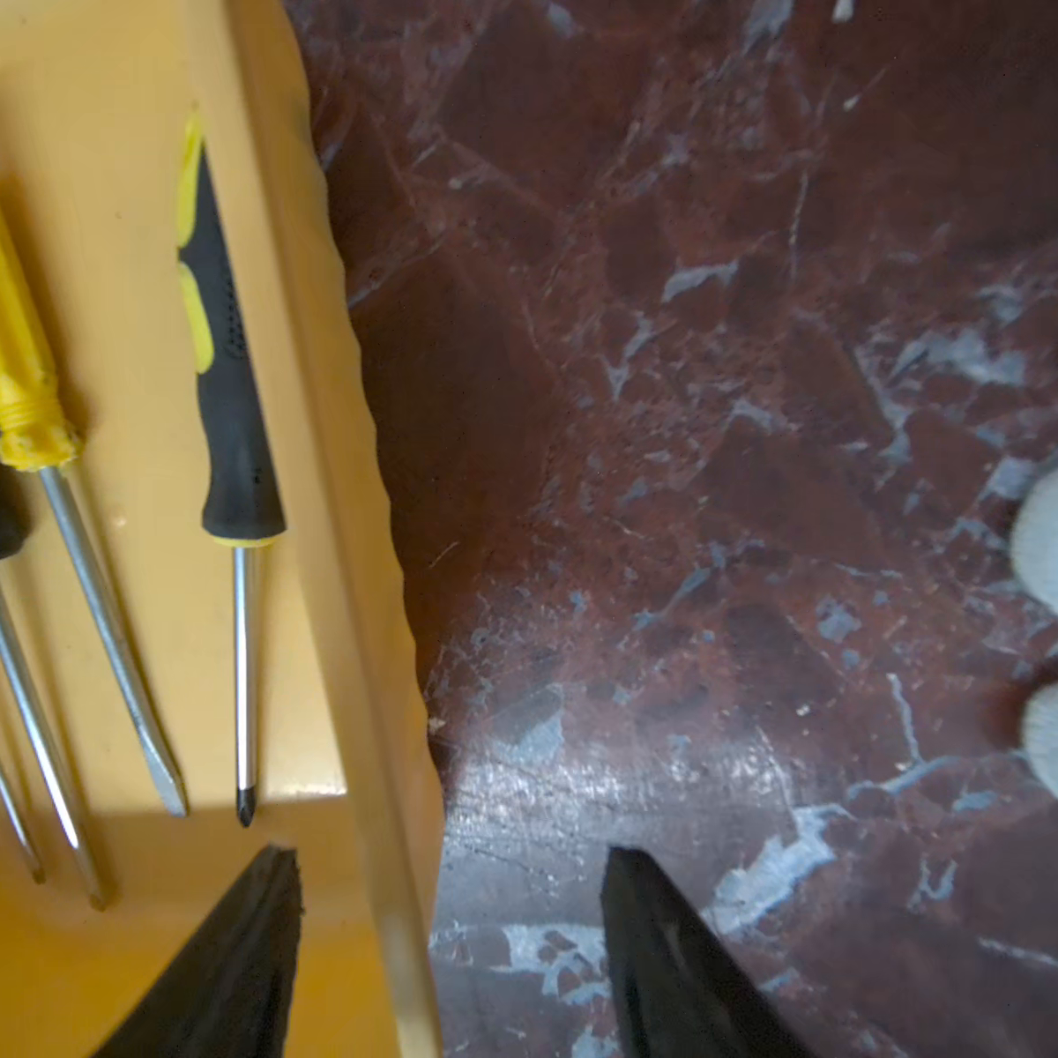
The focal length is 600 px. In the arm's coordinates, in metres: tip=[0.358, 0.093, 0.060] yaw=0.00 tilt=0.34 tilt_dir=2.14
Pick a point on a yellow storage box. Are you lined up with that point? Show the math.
Yellow storage box: pixel (97, 92)
Where the gripper would land: (453, 870)
Gap right in the picture ≈ -0.093 m
Gap up in the picture ≈ 0.135 m
Picture right, in the arm's axes = (cos(yaw), sin(yaw)) = (cos(0.00), sin(0.00)) = (1.000, 0.000)
Picture up, in the arm's axes = (-sin(yaw), cos(yaw)) = (0.000, 1.000)
Move = gap right * picture right + gap up * picture up = -0.093 * (1.000, 0.000) + 0.135 * (0.000, 1.000) = (-0.093, 0.135) m
Target = tip + move = (0.358, 0.093) + (-0.093, 0.135) = (0.265, 0.228) m
Distance to move = sqrt((-0.093)^2 + 0.135^2) = 0.164 m
Lined up (within 0.02 m)? 0.164 >= 0.02, so no
